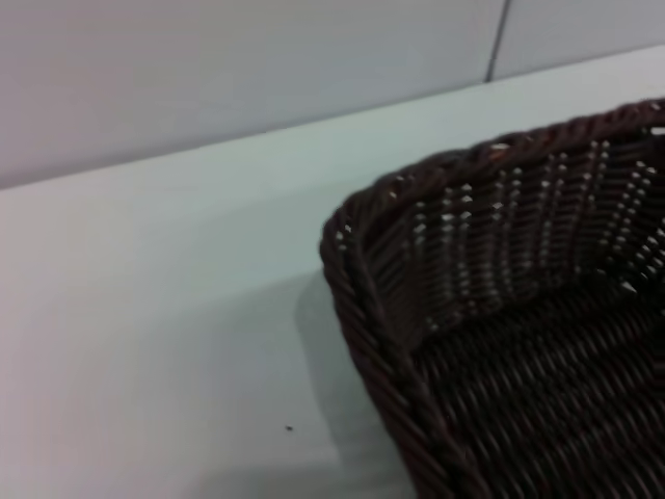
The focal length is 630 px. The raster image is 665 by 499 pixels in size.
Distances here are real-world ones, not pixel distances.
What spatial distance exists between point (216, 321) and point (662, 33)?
1.444ft

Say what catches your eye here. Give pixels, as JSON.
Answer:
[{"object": "brown basket", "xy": [500, 312]}]

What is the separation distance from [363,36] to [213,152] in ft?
0.431

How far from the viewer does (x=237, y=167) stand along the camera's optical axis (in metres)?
0.447

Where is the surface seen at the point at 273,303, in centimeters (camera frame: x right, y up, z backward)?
(-3.1, -3.1, -38.0)

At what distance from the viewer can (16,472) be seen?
1.033 ft

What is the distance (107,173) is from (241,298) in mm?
144

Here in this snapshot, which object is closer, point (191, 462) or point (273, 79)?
point (191, 462)

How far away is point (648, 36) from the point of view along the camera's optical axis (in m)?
0.529

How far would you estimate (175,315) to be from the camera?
1.230 ft

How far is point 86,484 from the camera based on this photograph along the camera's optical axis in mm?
313

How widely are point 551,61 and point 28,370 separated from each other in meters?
0.440

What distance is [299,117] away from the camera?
46.3 cm

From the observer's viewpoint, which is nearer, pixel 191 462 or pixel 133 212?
pixel 191 462

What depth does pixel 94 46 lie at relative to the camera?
366 mm

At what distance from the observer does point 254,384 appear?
0.348m

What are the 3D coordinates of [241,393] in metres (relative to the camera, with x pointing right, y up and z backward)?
(-0.046, -0.077, -0.345)

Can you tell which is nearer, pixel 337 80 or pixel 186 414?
pixel 186 414
